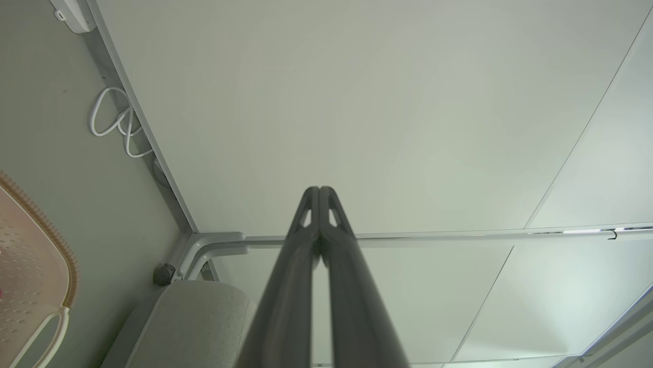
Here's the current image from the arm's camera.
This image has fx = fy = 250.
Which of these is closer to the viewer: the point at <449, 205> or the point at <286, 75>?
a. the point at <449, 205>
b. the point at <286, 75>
b
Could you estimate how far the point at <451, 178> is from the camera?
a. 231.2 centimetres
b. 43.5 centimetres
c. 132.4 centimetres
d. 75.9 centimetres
d
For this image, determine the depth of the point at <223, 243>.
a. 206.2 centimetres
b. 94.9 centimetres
b
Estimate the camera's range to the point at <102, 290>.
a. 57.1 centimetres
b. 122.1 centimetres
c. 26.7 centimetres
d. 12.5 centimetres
a
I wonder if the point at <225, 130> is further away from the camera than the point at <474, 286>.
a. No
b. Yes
a
